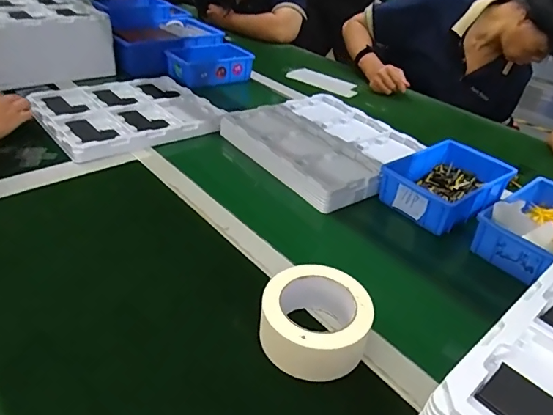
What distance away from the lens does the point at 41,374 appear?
39.8cm

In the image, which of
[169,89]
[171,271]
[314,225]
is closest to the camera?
[171,271]

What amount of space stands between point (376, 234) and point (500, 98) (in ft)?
2.616

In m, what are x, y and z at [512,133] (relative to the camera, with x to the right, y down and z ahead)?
(0.529, -0.167, 0.988)

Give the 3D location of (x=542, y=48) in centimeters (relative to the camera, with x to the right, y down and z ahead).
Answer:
(63.7, -38.2, 105.5)

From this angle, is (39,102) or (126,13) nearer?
(39,102)

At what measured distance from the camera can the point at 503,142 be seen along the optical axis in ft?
3.209

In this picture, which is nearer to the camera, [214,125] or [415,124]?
[214,125]

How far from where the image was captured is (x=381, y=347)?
0.460 meters

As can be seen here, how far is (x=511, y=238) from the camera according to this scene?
0.575m

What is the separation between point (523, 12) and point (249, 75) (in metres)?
0.689

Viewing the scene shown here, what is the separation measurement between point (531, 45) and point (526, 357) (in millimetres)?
1023

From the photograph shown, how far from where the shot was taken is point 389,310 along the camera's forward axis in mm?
767

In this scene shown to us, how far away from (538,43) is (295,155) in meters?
0.740

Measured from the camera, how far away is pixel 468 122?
1.043m

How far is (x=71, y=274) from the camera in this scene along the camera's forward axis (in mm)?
509

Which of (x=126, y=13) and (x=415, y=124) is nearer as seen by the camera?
(x=415, y=124)

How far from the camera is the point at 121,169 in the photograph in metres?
0.725

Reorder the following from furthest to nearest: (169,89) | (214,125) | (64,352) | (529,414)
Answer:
(169,89) > (214,125) > (64,352) > (529,414)

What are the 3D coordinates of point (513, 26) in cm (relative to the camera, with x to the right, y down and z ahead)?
(58.6, -44.9, 109.2)

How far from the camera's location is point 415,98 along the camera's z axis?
112.4 cm

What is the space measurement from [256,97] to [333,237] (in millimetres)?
576

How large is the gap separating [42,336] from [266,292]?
0.224 meters
